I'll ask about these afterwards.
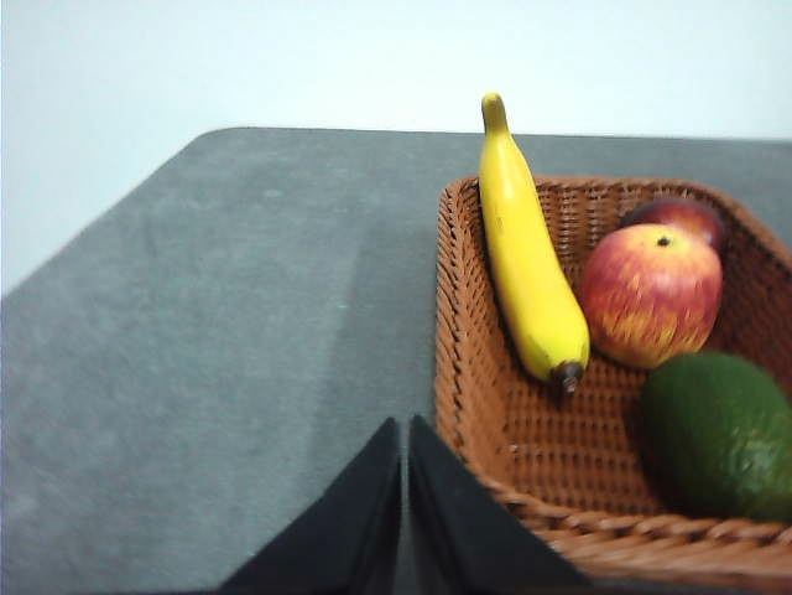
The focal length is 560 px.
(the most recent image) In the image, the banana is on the right.
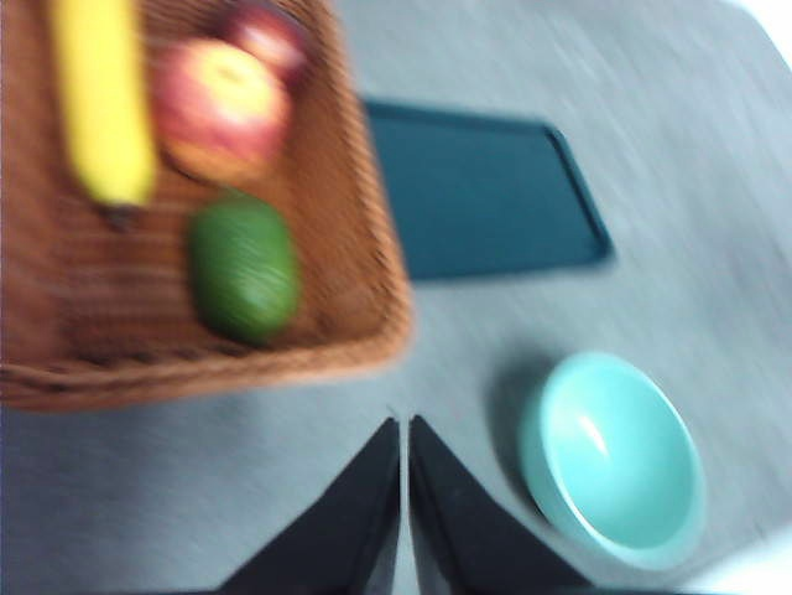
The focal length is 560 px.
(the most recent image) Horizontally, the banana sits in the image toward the left.
